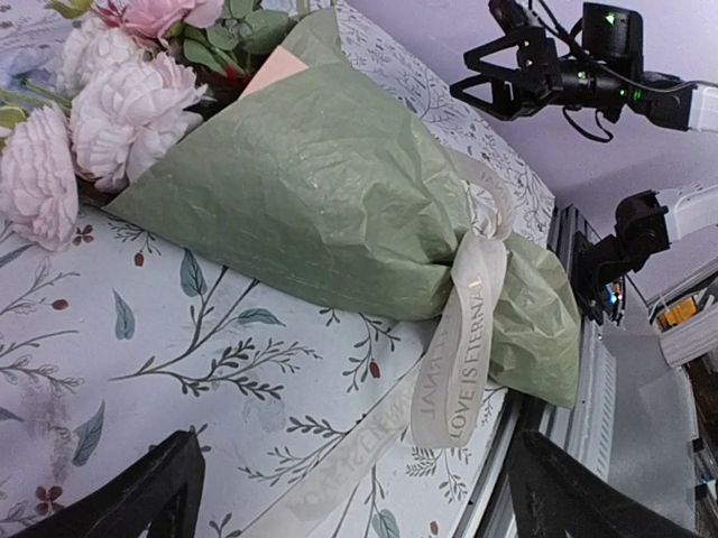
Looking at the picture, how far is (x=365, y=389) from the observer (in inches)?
8.37

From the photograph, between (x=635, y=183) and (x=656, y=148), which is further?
(x=635, y=183)

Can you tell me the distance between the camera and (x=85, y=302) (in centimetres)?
15.3

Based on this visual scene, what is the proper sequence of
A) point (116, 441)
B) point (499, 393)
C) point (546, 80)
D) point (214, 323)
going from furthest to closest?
point (546, 80) → point (499, 393) → point (214, 323) → point (116, 441)

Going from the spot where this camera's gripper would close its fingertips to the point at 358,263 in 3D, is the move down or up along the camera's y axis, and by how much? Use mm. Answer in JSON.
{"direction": "up", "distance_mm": 52}

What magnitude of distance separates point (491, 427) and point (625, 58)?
1.308ft

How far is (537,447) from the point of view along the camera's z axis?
80mm

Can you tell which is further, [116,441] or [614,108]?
[614,108]

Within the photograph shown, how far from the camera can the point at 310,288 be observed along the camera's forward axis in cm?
20.7

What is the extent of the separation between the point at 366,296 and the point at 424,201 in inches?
2.41

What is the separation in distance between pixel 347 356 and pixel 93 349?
0.452ft

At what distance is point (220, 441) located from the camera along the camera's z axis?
0.512ft

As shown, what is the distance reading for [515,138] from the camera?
669 mm

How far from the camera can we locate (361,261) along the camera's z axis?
18.6 cm

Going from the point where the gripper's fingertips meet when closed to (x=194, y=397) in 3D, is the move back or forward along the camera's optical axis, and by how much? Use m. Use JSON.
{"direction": "forward", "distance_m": 0.067}

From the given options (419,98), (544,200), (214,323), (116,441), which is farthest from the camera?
(544,200)

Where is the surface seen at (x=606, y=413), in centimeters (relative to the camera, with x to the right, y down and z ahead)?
(28.0, 16.7, 34.2)

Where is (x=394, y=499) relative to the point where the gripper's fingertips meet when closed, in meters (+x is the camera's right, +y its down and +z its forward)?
(0.021, 0.077, 0.088)

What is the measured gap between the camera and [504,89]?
40.1 centimetres

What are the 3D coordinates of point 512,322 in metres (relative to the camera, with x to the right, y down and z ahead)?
(0.101, 0.038, 0.231)

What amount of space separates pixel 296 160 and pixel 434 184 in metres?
0.092

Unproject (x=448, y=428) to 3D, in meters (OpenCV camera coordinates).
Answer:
(0.049, 0.087, 0.185)

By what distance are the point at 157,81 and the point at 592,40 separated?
418 millimetres

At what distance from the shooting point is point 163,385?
0.511 ft

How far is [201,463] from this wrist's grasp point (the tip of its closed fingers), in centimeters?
4.5

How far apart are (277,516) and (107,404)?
9.3 cm

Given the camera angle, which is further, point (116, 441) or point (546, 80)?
point (546, 80)
